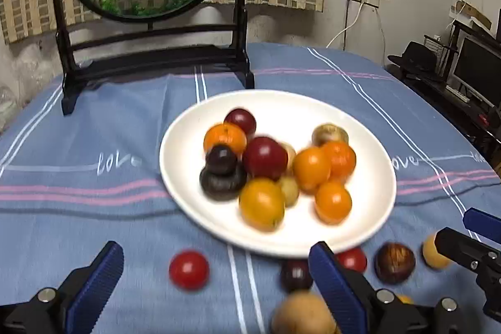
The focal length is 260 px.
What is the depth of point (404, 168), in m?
0.271
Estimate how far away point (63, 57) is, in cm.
37.5
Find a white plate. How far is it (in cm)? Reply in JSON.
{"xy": [285, 116], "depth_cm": 33.7}
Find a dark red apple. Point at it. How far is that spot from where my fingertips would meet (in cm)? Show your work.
Where the fingertips would meet: pixel (214, 239), depth ≈ 13.1 cm
Dark red apple: pixel (264, 156), depth ≈ 21.4 cm
Ahead = object depth − fingertip depth = 21.4 − 13.1 = 8.3 cm
Right of the fingertips ≈ 4.2 cm
Down from the fingertips ≈ -4.9 cm
Distance = √(ahead² + right² + down²) = √(8.3² + 4.2² + (-4.9)²) = 10.5 cm
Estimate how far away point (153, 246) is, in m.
0.208
